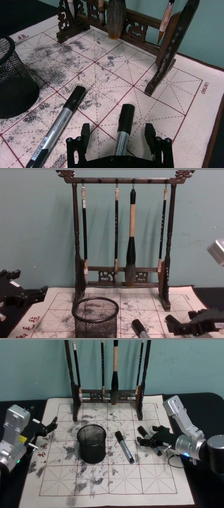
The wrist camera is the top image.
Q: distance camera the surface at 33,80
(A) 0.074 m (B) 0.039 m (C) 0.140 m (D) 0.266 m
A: (D) 0.266 m
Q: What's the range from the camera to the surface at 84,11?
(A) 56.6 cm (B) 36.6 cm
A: (B) 36.6 cm
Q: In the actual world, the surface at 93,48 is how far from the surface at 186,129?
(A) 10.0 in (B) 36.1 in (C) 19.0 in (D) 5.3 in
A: (A) 10.0 in
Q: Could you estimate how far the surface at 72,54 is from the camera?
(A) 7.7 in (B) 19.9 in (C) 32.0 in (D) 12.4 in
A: (D) 12.4 in
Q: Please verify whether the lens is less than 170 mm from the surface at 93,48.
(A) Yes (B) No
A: (B) No
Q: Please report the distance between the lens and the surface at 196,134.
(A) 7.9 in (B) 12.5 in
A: (A) 7.9 in
